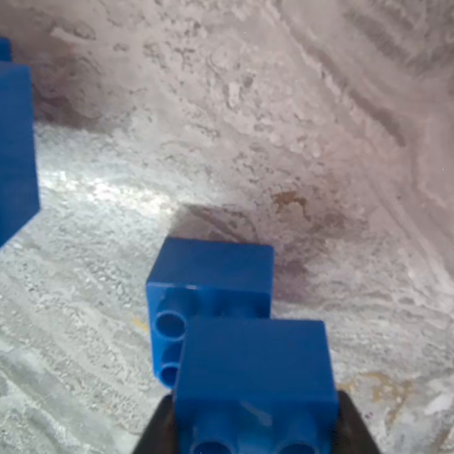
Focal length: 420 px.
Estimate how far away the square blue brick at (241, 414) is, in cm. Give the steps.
Actual size ~ 3.2 cm
Edges: (176, 413), (336, 417)
Apparent size = sqrt((336 - 176)**2 + (417 - 413)**2) = 160 px
Distance from the camera = focal length * actual size / apparent size = 420 * 3.2 / 160 = 8.4 cm
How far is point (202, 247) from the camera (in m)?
0.12
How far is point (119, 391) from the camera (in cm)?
14.9
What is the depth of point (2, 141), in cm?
8.0
